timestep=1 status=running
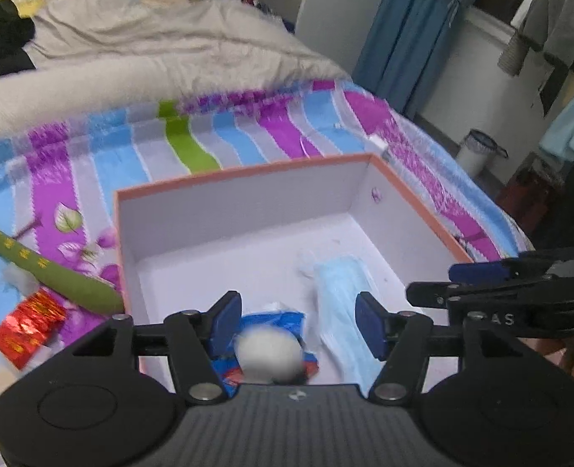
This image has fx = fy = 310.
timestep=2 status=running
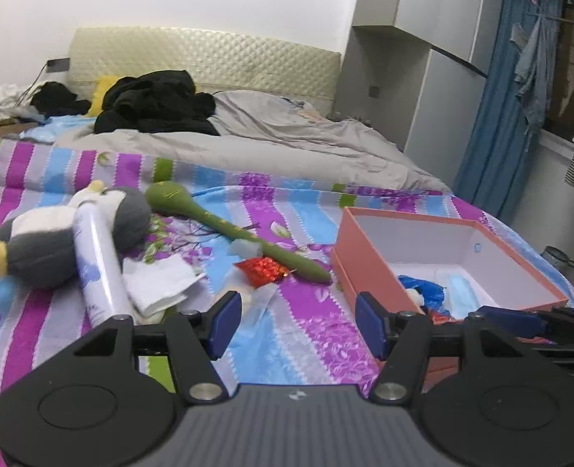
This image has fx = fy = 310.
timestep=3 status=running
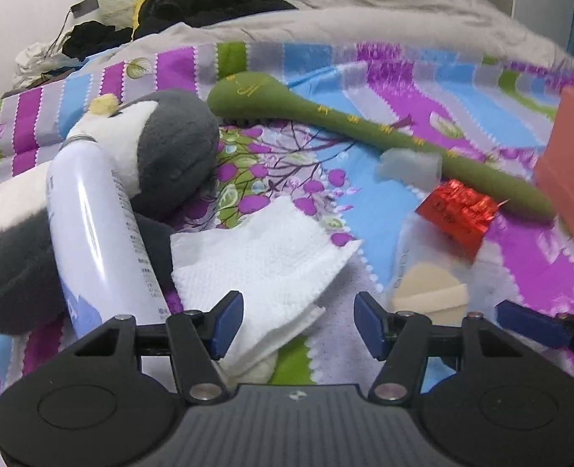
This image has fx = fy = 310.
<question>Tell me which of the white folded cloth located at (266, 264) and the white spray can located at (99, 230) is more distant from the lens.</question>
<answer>white folded cloth</answer>
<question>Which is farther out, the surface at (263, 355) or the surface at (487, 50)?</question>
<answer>surface at (487, 50)</answer>
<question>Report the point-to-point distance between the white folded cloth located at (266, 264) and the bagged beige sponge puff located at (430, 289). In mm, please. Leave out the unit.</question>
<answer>113</answer>
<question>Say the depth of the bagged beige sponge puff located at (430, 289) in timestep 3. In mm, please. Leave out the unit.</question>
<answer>185</answer>
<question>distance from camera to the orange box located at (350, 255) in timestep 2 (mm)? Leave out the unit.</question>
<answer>518</answer>
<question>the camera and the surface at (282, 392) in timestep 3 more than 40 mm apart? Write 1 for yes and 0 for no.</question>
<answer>1</answer>
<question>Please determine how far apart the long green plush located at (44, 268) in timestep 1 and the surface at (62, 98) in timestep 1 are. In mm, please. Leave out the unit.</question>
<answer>336</answer>
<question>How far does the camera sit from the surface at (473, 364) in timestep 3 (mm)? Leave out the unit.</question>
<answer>61</answer>
